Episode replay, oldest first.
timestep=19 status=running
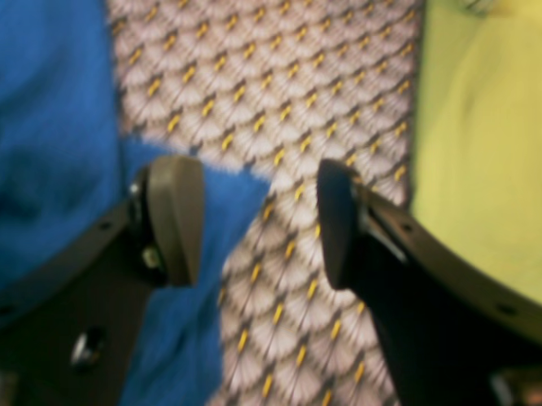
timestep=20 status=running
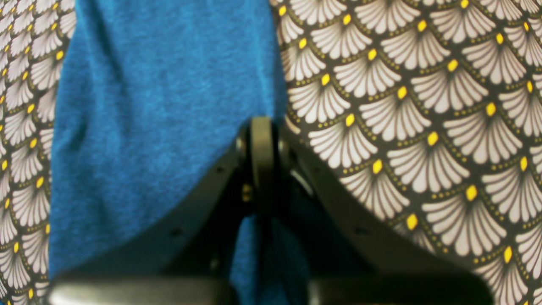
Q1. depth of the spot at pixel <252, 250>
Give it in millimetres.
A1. Roughly 105 millimetres

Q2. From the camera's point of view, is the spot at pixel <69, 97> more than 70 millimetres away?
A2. Yes

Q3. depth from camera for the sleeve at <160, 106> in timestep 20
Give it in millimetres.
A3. Roughly 135 millimetres

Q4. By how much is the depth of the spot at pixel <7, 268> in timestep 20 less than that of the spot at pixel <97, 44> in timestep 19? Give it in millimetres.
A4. 86 millimetres

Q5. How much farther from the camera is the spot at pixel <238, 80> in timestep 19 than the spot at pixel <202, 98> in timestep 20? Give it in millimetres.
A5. 99 millimetres

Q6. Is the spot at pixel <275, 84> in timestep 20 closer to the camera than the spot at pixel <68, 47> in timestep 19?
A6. Yes

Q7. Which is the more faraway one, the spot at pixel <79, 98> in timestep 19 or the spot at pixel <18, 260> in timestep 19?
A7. The spot at pixel <79, 98> in timestep 19

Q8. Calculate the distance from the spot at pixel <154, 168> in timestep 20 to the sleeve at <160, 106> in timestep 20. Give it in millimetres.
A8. Roughly 38 millimetres

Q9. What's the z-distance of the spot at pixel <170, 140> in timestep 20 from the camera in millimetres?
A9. Roughly 129 millimetres

